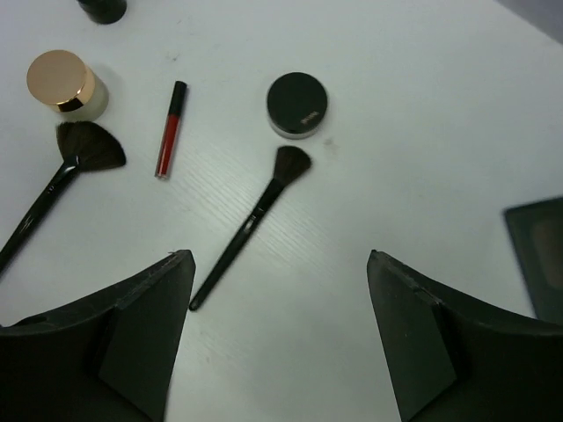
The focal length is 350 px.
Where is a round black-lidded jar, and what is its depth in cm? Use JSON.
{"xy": [297, 98], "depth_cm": 34.2}
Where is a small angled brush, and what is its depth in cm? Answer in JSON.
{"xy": [292, 160], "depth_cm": 34.7}
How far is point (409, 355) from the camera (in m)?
0.099
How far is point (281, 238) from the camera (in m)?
0.347
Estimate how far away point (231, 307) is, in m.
0.336
